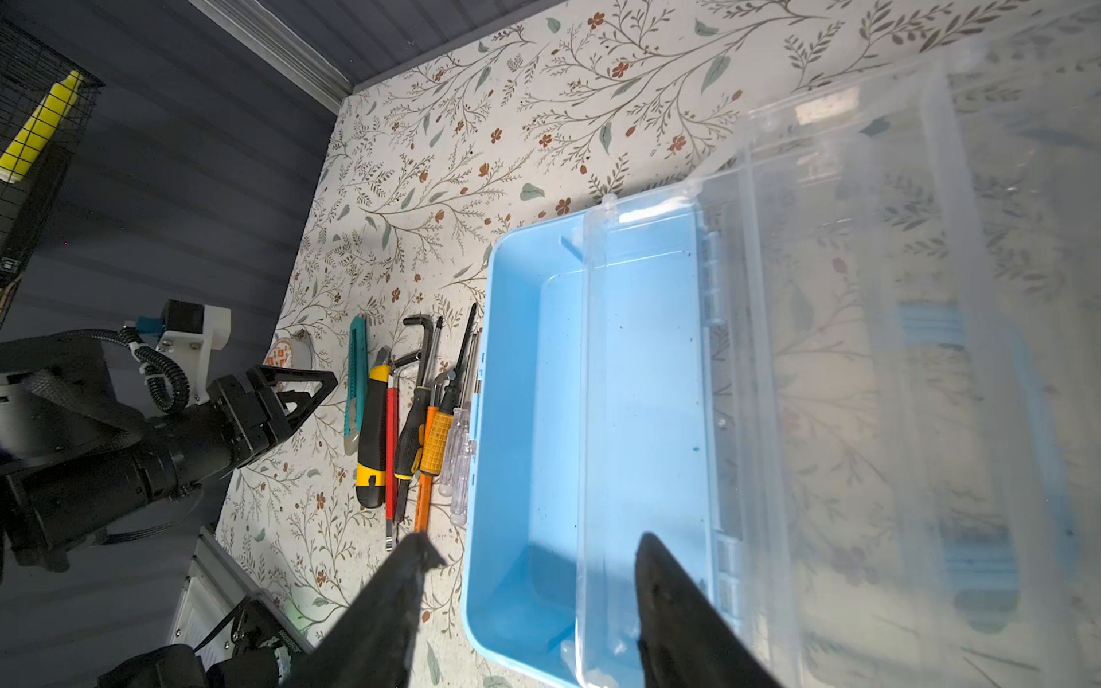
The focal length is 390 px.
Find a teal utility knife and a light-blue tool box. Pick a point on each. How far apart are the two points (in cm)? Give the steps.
Teal utility knife: pixel (357, 335), depth ≈ 48.5 cm
Light-blue tool box: pixel (793, 350), depth ≈ 24.3 cm
Difference in the image plane ≈ 38.3 cm
Depth difference = 48.5 - 24.3 = 24.2 cm
Distance = √(difference in the image plane² + depth difference²) = √(38.3² + 24.2²) = 45.3 cm
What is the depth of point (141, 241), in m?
0.528
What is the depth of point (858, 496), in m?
0.212
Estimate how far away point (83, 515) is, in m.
0.250
